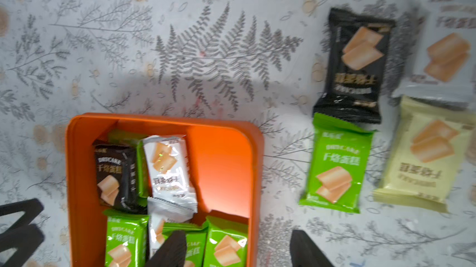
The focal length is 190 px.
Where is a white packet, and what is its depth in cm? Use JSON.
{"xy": [454, 6], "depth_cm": 13.4}
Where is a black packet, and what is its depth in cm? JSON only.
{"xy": [347, 101], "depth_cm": 15.8}
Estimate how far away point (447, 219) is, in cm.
16.2
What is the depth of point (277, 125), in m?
0.187
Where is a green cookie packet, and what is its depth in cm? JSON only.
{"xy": [341, 146], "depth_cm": 16.3}
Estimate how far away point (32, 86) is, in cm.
25.5
